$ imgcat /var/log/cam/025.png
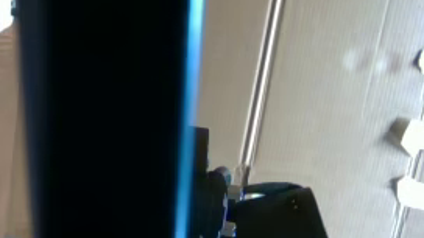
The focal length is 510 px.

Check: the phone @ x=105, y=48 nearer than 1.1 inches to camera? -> No.
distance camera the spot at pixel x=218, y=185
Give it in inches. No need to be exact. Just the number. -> 8
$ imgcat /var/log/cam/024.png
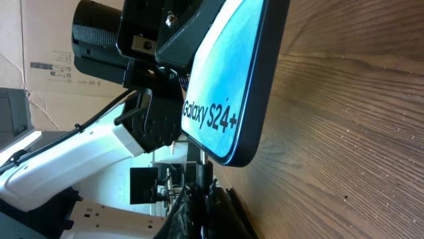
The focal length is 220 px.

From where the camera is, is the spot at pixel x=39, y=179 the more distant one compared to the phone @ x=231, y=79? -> Yes.
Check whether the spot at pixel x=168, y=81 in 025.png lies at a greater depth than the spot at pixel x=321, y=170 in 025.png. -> No.
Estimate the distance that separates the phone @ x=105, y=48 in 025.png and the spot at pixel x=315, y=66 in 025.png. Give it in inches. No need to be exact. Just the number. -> 37
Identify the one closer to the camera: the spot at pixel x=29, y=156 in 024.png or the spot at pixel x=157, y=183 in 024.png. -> spot at pixel x=29, y=156 in 024.png
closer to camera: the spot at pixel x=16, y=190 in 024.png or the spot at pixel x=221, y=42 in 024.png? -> spot at pixel x=221, y=42 in 024.png
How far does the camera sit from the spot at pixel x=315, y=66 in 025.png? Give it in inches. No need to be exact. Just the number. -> 38
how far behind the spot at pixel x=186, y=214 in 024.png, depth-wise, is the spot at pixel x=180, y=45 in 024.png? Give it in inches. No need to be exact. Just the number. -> 2
